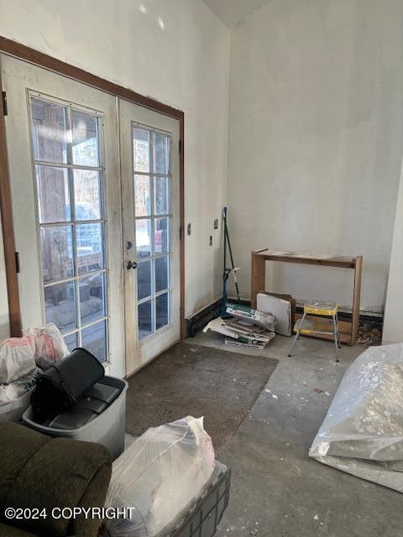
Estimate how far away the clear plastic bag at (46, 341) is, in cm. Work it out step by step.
Endpoints: (39, 326), (57, 363)
True size ≈ 19.9 cm
Apparent size = √((57 - 39)² + (363 - 326)²) = 41 px
Focal length ≈ 380 px
Depth = focal length · true size / apparent size = 380 · 19.9 / 41 = 184.4 cm
